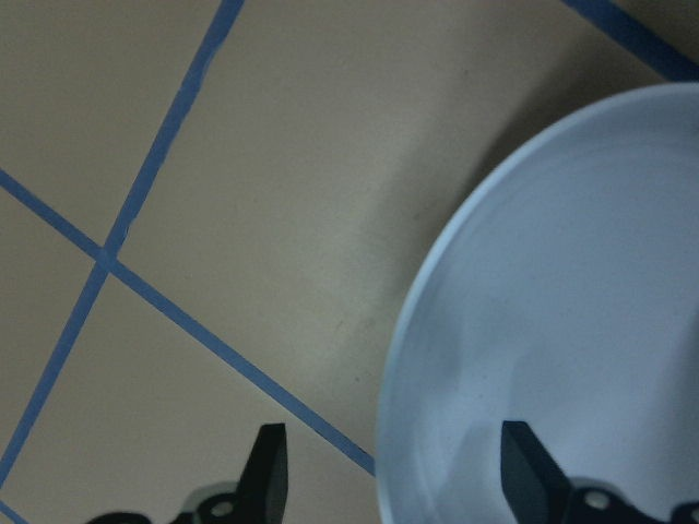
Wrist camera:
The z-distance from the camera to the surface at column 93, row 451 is 0.33 m.
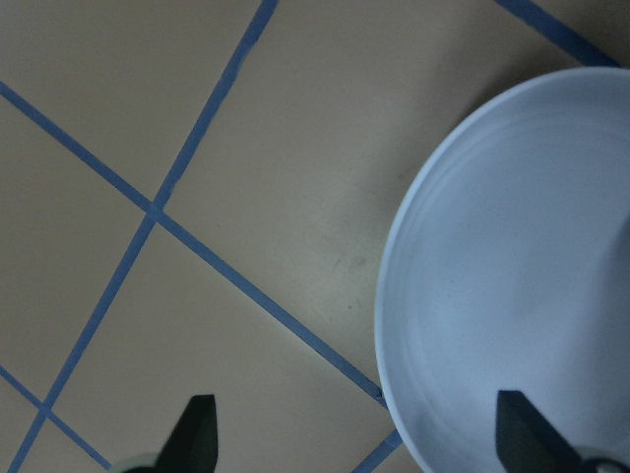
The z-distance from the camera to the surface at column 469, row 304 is 0.25 m.
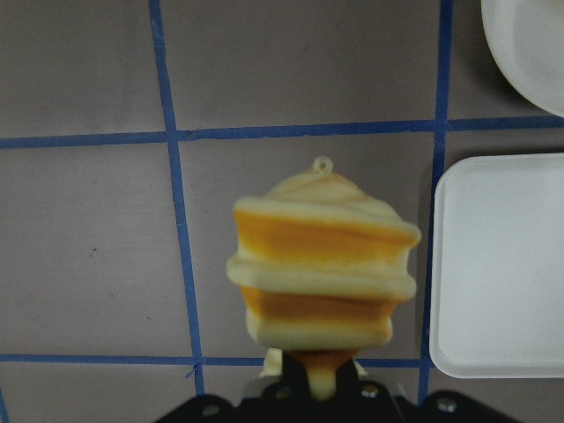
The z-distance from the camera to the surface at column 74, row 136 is 0.38 m.
